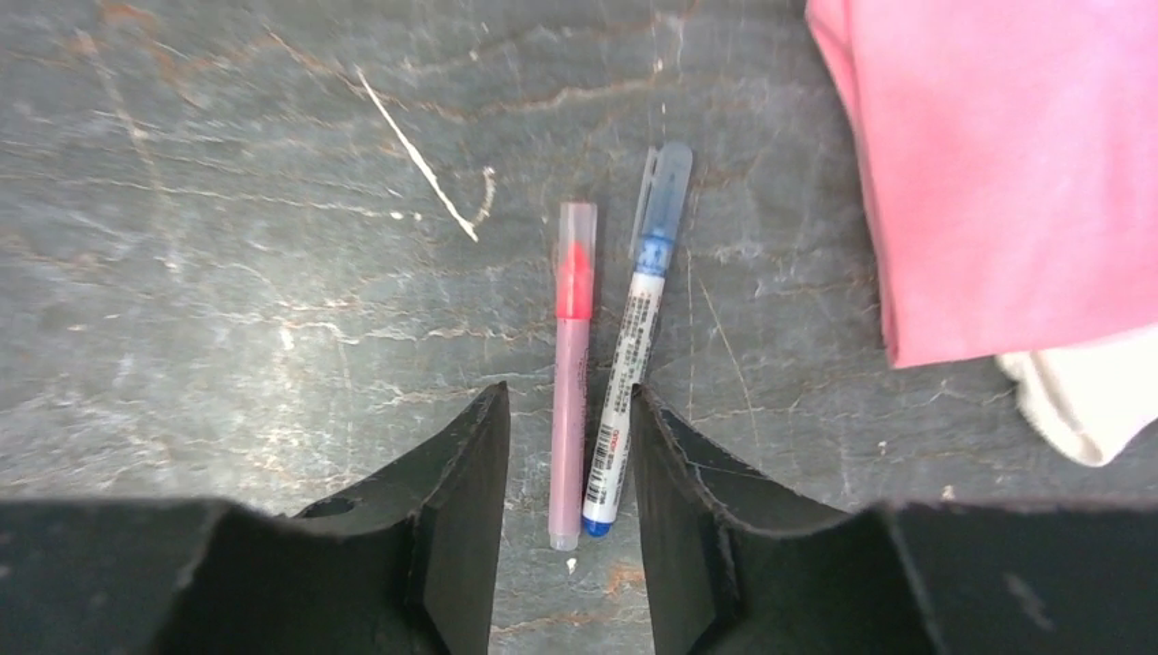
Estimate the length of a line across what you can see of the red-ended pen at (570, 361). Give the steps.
Real size ≈ 11.9 cm
Edges: (561, 549), (579, 202)
Size in pixels = √((579 − 561)² + (549 − 202)²) = 347 px
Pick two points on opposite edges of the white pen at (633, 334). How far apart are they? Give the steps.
Real size ≈ 13.7 cm
Edges: (592, 536), (674, 142)
Size in pixels = √((674 − 592)² + (536 − 142)²) = 402 px
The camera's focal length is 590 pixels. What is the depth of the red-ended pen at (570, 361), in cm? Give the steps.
Distance = focal length × real size / size in pixels = 590 × 11.9 / 347 = 20.2 cm
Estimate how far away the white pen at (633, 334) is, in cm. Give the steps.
Distance = focal length × real size / size in pixels = 590 × 13.7 / 402 = 20.1 cm
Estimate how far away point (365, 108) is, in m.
0.198
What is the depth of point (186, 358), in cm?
20.1
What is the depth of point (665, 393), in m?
0.211
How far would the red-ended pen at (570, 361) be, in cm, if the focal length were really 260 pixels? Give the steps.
Distance = focal length × real size / size in pixels = 260 × 11.9 / 347 = 8.9 cm
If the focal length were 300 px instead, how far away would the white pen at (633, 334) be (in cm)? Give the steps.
Distance = focal length × real size / size in pixels = 300 × 13.7 / 402 = 10.2 cm
